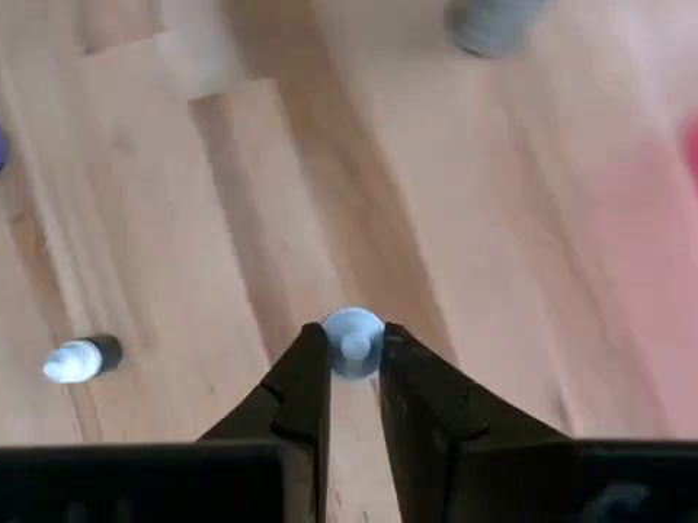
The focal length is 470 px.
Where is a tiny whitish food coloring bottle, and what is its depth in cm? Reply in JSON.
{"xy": [74, 362], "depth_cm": 19.4}
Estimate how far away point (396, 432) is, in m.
0.084
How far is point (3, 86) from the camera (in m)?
0.239
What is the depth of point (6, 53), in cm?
24.0
